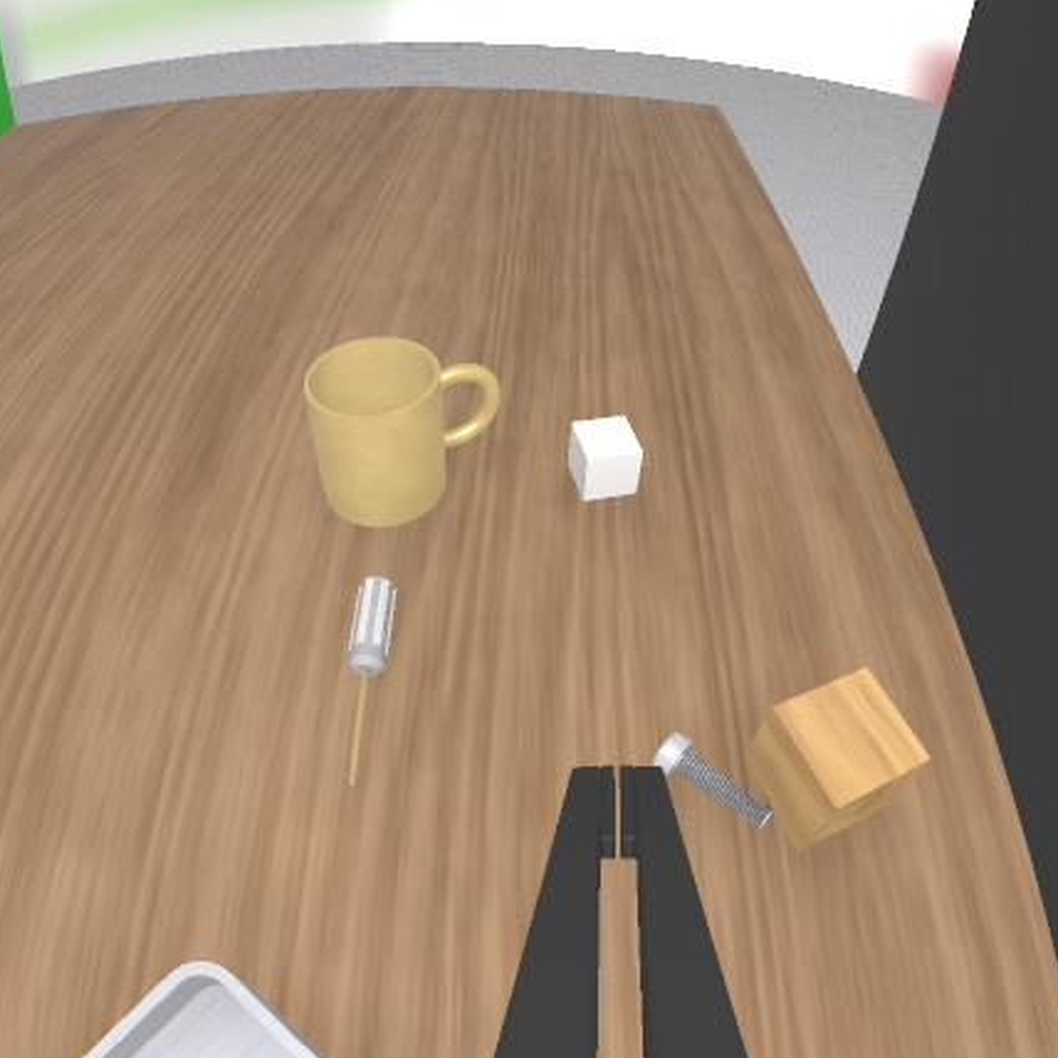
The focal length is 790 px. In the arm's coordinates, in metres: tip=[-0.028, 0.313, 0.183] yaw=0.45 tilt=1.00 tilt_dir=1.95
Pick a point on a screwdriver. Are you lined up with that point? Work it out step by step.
Screwdriver: pixel (369, 643)
Going straight down, the gripper lands at: (566, 967)
Gap right in the picture ≈ -0.095 m
Gap up in the picture ≈ 0.137 m
Picture right, in the arm's axes = (cos(yaw), sin(yaw)) = (cos(0.45), sin(0.45)) = (0.900, 0.435)
Picture up, in the arm's axes = (-sin(yaw), cos(yaw)) = (-0.435, 0.900)
Move = gap right × picture right + gap up × picture up = -0.095 × (0.900, 0.435) + 0.137 × (-0.435, 0.900) = (-0.145, 0.082) m
Target = tip + move = (-0.028, 0.313) + (-0.145, 0.082) = (-0.173, 0.395) m
Distance to move = √((-0.145)² + 0.082²) = 0.167 m
Lined up (within 0.02 m)? 0.167 ≥ 0.02, so no
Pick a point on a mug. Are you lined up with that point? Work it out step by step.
Mug: pixel (396, 446)
Going straight down, the gripper lands at: (566, 967)
Gap right in the picture ≈ -0.095 m
Gap up in the picture ≈ 0.230 m
Picture right, in the arm's axes = (cos(yaw), sin(yaw)) = (cos(0.45), sin(0.45)) = (0.900, 0.435)
Picture up, in the arm's axes = (-sin(yaw), cos(yaw)) = (-0.435, 0.900)
Move = gap right × picture right + gap up × picture up = -0.095 × (0.900, 0.435) + 0.230 × (-0.435, 0.900) = (-0.186, 0.166) m
Target = tip + move = (-0.028, 0.313) + (-0.186, 0.166) = (-0.214, 0.479) m
Distance to move = √((-0.186)² + 0.166²) = 0.249 m
Lined up (within 0.02 m)? 0.249 ≥ 0.02, so no
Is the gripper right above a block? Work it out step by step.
Block: pixel (834, 755)
Going straight down, the gripper lands at: (566, 967)
Gap right in the picture ≈ 0.102 m
Gap up in the picture ≈ 0.074 m
Picture right, in the arm's axes = (cos(yaw), sin(yaw)) = (cos(0.45), sin(0.45)) = (0.900, 0.435)
Picture up, in the arm's axes = (-sin(yaw), cos(yaw)) = (-0.435, 0.900)
Move = gap right × picture right + gap up × picture up = 0.102 × (0.900, 0.435) + 0.074 × (-0.435, 0.900) = (0.060, 0.111) m
Target = tip + move = (-0.028, 0.313) + (0.060, 0.111) = (0.032, 0.424) m
Distance to move = √(0.060² + 0.111²) = 0.126 m
Lined up (within 0.02 m)? 0.126 ≥ 0.02, so no
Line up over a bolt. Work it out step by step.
Bolt: pixel (708, 779)
Going straight down, the gripper lands at: (566, 967)
Gap right in the picture ≈ 0.059 m
Gap up in the picture ≈ 0.080 m
Picture right, in the arm's axes = (cos(yaw), sin(yaw)) = (cos(0.45), sin(0.45)) = (0.900, 0.435)
Picture up, in the arm's axes = (-sin(yaw), cos(yaw)) = (-0.435, 0.900)
Move = gap right × picture right + gap up × picture up = 0.059 × (0.900, 0.435) + 0.080 × (-0.435, 0.900) = (0.018, 0.098) m
Target = tip + move = (-0.028, 0.313) + (0.018, 0.098) = (-0.010, 0.411) m
Distance to move = √(0.018² + 0.098²) = 0.100 m
Lined up already (within 0.02 m)? 0.100 ≥ 0.02, so no
